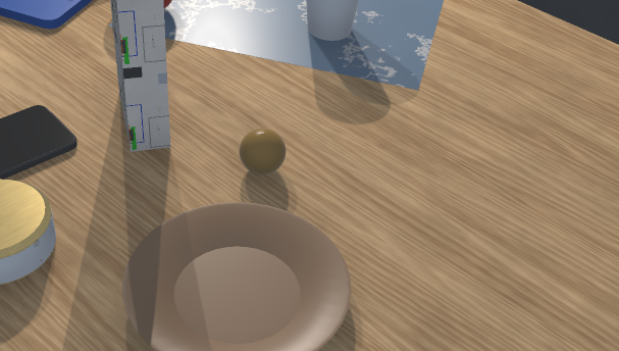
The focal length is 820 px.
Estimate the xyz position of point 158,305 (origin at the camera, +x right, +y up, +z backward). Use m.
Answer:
(-0.106, -0.092, -0.576)

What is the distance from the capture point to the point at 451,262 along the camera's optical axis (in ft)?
2.11

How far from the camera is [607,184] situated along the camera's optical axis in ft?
2.39

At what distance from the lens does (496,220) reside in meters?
0.68

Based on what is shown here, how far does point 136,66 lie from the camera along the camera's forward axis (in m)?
0.66

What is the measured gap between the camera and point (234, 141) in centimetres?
73.5

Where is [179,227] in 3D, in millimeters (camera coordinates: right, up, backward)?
(-100, -40, -629)

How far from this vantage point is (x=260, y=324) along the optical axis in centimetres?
57.7

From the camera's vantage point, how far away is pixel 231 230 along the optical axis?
0.64m

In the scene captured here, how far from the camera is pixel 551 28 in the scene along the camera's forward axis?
0.93 metres

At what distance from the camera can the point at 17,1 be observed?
884 millimetres

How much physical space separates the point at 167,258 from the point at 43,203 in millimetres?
102

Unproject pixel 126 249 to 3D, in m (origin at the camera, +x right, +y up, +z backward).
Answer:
(-0.140, -0.057, -0.627)
